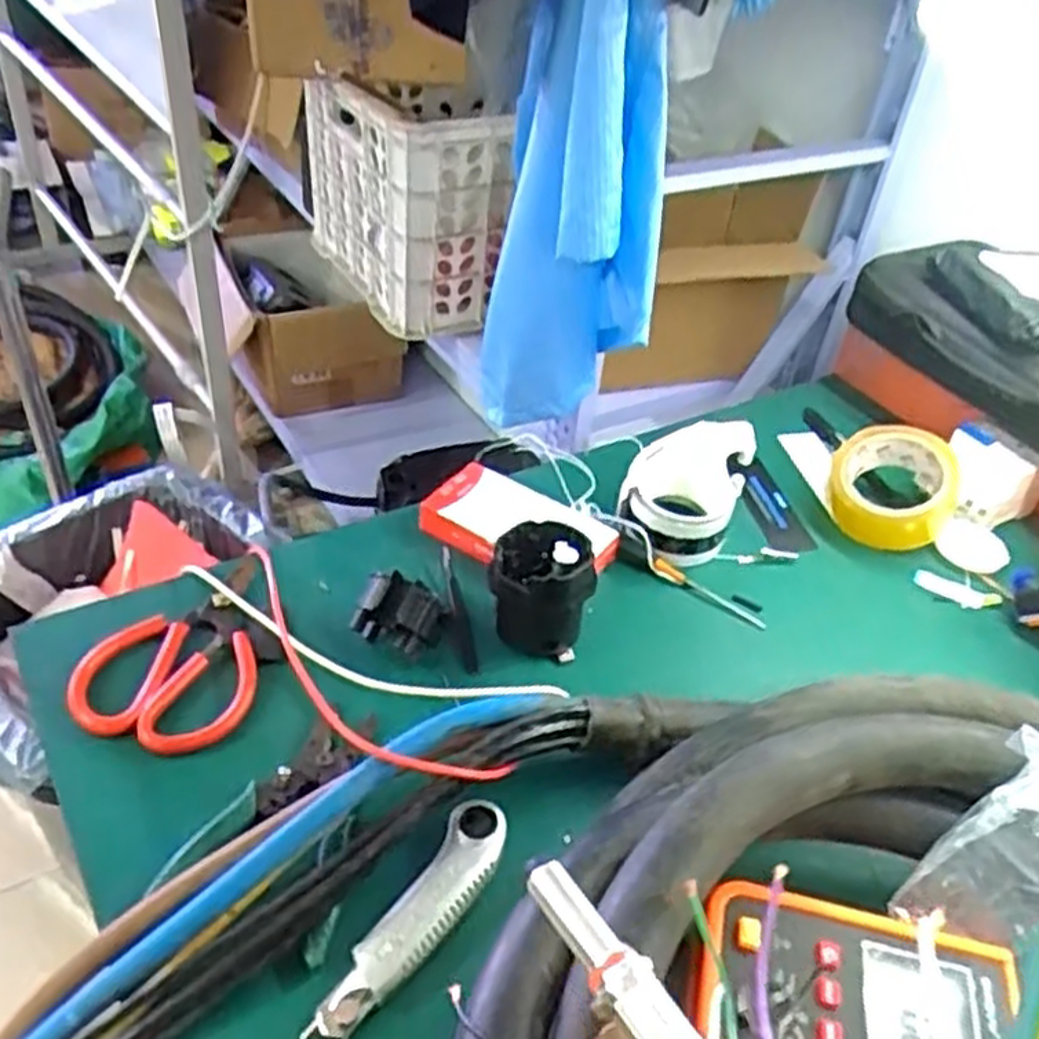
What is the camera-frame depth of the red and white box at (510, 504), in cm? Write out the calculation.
Opposite edges: (433, 492), (604, 570)
Actual size across the line of sight ≈ 15.5 cm
Size in the image = sqrt((604 - 433)^2 + (570 - 492)^2) = 188 px
Focal length ≈ 960 px
Depth = focal length * actual size / size in the image = 960 * 15.5 / 188 = 79.1 cm
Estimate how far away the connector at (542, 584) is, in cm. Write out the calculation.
Opposite edges: (546, 521), (546, 660)
Actual size across the line of sight ≈ 10.0 cm
Size in the image = 660 - 521 = 139 px
Depth = focal length * actual size / size in the image = 960 * 10.0 / 139 = 69.1 cm
